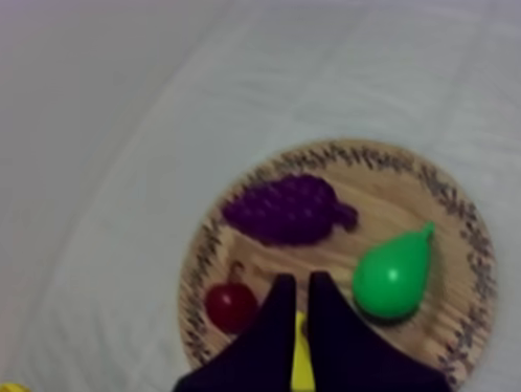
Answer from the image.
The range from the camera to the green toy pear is 32.3 cm.
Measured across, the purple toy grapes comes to 7.0 cm.
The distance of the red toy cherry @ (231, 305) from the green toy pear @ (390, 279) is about 15.2 cm.
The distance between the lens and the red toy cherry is 37.3 cm.
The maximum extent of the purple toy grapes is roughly 13.9 cm.
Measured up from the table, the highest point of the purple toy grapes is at 5.2 cm.
